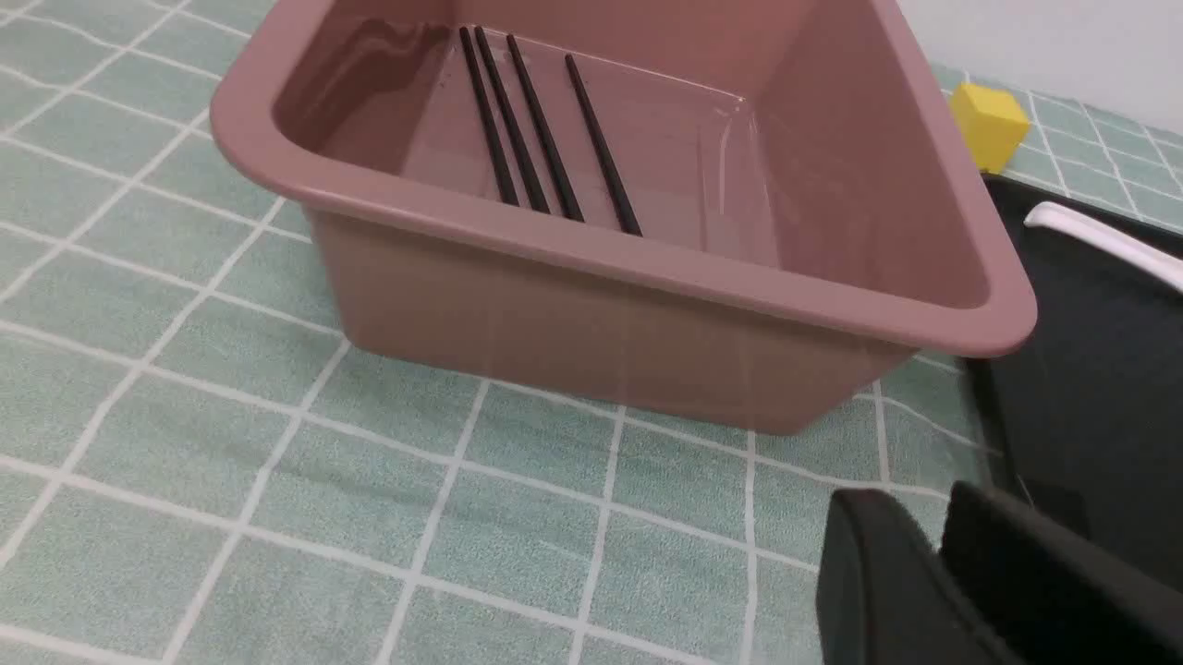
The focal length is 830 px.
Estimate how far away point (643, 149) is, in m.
0.396
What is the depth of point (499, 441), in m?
0.257
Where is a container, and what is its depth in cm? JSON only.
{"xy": [591, 249], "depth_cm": 19.8}
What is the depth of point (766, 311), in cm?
20.6
